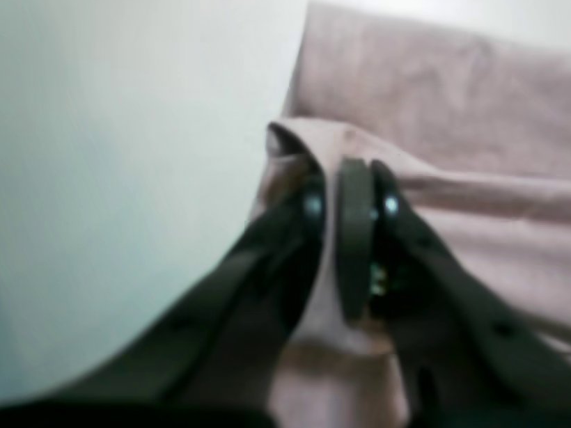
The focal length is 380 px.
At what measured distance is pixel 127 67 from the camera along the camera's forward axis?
13.6 centimetres

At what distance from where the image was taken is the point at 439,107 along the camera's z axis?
0.119 meters

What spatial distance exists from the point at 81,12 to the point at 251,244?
111mm

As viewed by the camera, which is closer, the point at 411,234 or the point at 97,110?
the point at 411,234

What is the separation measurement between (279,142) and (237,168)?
1.6 cm

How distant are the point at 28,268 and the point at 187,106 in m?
0.075

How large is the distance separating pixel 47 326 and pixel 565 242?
17.4 centimetres

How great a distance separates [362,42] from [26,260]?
0.134m

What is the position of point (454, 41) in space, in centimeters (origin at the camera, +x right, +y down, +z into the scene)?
(5.7, -5.8, 12.0)

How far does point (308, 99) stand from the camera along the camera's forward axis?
0.412 feet

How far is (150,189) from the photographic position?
133mm

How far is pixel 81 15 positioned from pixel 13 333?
0.109 m

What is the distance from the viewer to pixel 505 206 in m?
0.117

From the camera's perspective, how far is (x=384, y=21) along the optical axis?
0.405ft

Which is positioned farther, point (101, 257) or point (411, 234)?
point (101, 257)

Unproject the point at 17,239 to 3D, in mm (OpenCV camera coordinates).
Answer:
(-88, 8, 139)

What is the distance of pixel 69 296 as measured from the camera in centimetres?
13.6

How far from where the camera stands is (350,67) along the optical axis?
4.88 inches

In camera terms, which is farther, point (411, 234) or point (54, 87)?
point (54, 87)

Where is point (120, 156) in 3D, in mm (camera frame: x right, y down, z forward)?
(-54, -19, 135)

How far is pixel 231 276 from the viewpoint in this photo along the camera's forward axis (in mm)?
77
